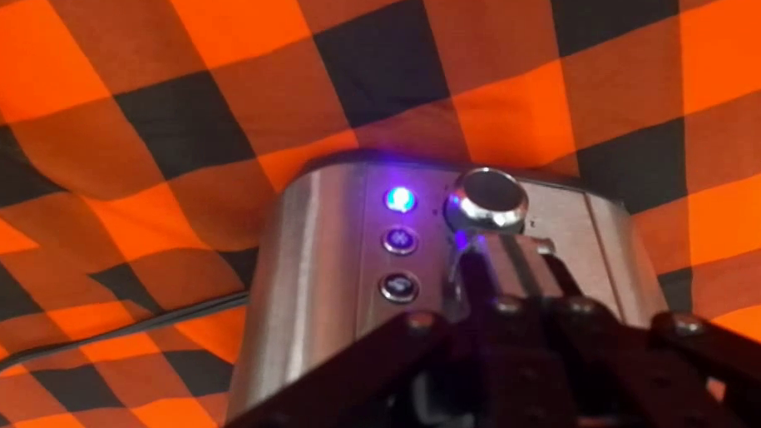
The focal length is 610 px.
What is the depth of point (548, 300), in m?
0.136
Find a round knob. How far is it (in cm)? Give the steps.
Position in the image: (486, 206)
Endpoints: (449, 197), (527, 200)
Span in the image = sqrt((527 - 449)^2 + (200 - 197)^2) = 78 px
Actual span ≈ 2.4 cm
Depth = focal length * actual span / span in the image = 610 * 2.4 / 78 = 18.8 cm
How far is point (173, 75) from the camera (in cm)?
22.3
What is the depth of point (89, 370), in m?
0.332
